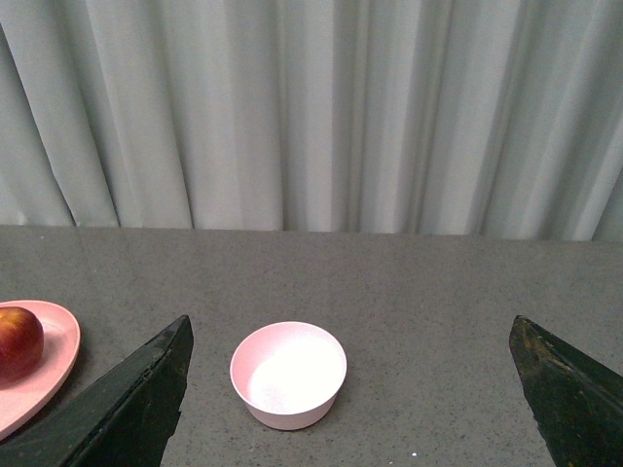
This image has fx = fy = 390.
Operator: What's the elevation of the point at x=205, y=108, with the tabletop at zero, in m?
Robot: 0.225
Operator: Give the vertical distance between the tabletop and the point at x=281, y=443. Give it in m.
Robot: 0.000
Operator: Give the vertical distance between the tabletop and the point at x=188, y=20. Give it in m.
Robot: 0.350
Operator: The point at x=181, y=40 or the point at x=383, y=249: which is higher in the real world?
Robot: point at x=181, y=40
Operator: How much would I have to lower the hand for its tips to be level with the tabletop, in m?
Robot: 0.295
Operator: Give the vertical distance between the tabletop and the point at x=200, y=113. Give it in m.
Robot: 0.216
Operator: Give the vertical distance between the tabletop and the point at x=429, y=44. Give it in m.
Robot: 0.318
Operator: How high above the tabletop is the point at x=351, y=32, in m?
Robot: 0.334
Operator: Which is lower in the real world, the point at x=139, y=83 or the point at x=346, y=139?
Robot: point at x=346, y=139
